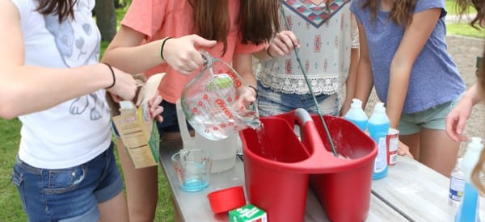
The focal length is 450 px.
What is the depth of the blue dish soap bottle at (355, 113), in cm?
147.9
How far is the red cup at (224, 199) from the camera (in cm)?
121.6
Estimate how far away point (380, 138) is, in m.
1.429
